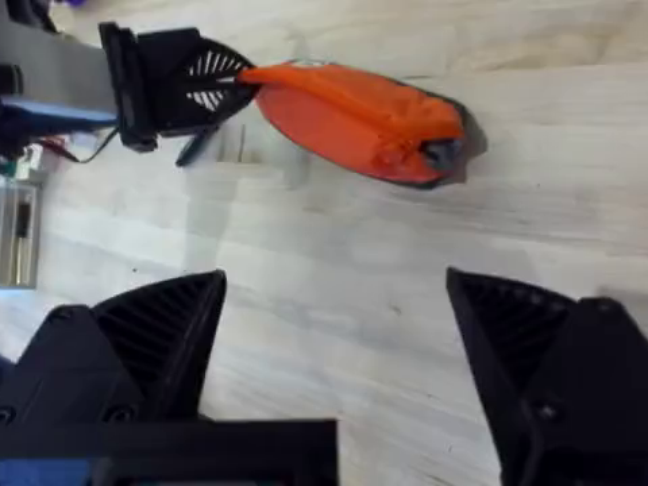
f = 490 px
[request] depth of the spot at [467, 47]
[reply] 0.421 metres
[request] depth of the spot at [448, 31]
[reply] 0.434 metres
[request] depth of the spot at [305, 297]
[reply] 0.493 metres
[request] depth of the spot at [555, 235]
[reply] 0.363 metres
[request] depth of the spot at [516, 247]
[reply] 0.379 metres
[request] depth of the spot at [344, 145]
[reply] 0.404 metres
